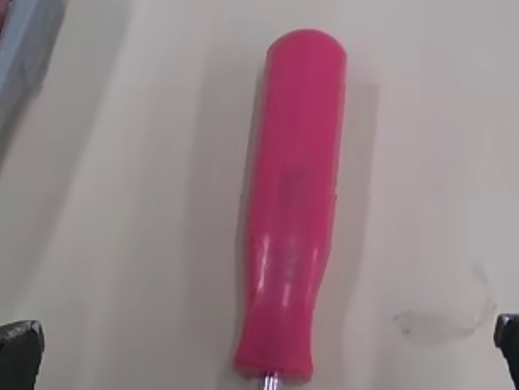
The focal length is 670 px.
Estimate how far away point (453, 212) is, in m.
0.159
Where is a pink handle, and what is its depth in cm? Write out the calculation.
Location: (291, 203)
Edges: (272, 372), (310, 32)
Span in pixels = √((310 − 272)² + (372 − 32)²) = 342 px
True span ≈ 8.0 cm
Depth = focal length × true span / span in pixels = 670 × 8.0 / 342 = 15.7 cm
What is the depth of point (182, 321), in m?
0.156
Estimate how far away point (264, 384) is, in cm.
15.0
